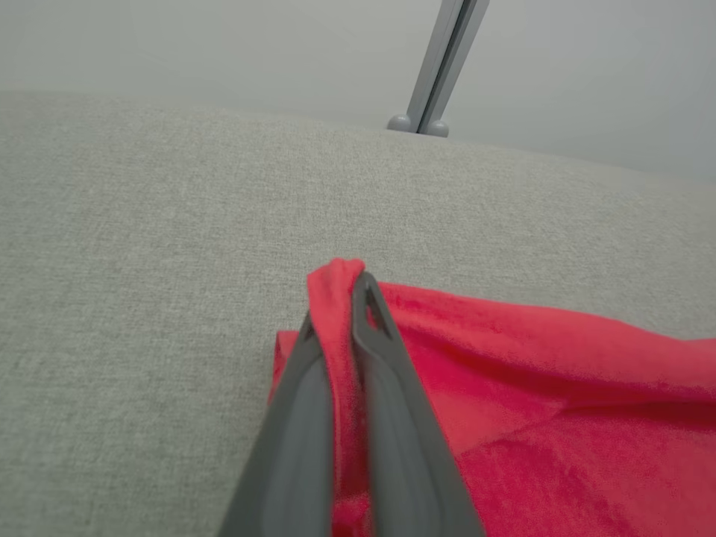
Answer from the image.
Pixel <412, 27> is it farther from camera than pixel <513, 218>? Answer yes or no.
yes
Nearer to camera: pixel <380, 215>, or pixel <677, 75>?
pixel <380, 215>
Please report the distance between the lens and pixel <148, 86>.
approx. 0.575m
